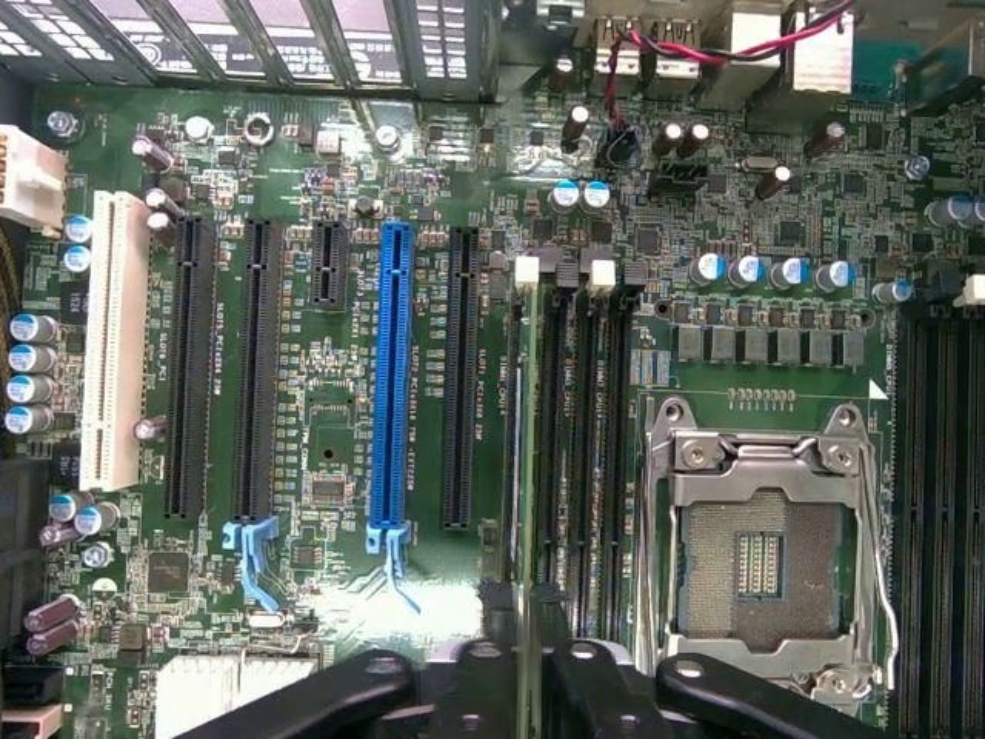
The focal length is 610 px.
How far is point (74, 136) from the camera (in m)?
0.186
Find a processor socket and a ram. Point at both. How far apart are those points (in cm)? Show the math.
Processor socket: pixel (762, 556), depth ≈ 18.8 cm
Ram: pixel (531, 464), depth ≈ 18.6 cm
Offset in the image plane ≈ 7.8 cm
Depth offset = 18.8 - 18.6 = 0.2 cm
Total distance = sqrt(offset in the image plane^2 + depth offset^2) = sqrt(7.8^2 + 0.2^2) = 7.8 cm
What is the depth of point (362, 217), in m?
0.189
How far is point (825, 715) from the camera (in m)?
0.082
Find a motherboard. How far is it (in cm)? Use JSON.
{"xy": [331, 387], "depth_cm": 18.7}
